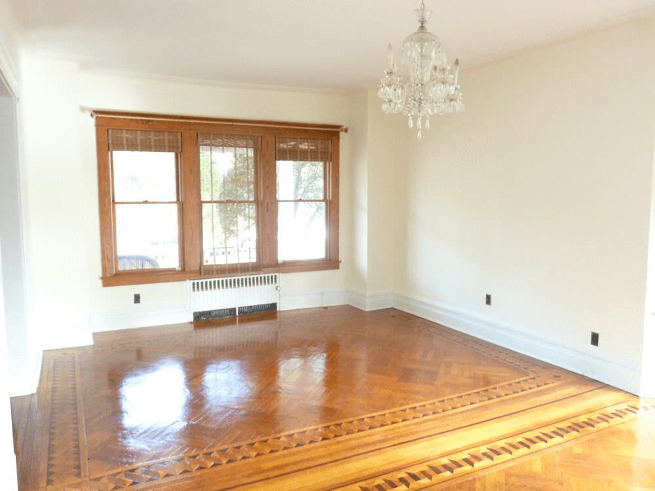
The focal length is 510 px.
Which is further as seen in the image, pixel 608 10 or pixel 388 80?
pixel 608 10

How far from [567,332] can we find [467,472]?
84.7 inches

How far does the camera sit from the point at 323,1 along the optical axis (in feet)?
11.4

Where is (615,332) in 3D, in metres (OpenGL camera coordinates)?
(2.31, -0.70, -4.09)

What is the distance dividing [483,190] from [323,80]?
7.26 ft

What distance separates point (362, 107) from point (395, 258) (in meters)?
2.00

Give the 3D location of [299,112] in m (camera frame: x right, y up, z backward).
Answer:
(-0.36, 1.71, -6.55)

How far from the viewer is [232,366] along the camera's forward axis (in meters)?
4.61

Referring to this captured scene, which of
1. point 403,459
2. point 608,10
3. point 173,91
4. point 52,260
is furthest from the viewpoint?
point 173,91

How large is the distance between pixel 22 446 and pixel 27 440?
8 cm

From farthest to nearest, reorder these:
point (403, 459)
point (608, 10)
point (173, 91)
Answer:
point (173, 91) → point (608, 10) → point (403, 459)

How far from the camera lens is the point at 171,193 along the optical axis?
19.5 feet

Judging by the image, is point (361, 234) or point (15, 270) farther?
point (361, 234)

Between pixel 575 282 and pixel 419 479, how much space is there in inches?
97.7

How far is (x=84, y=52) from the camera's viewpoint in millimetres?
4723

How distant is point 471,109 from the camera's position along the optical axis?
5.47 meters

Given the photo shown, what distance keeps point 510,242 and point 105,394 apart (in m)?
3.87

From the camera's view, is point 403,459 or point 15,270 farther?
point 15,270

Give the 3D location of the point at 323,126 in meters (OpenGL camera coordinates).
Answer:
(-0.06, 1.55, -6.64)

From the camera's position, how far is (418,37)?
9.57 ft

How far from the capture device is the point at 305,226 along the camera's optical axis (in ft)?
22.1

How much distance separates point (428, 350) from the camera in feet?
16.6

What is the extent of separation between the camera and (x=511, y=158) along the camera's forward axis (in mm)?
4992
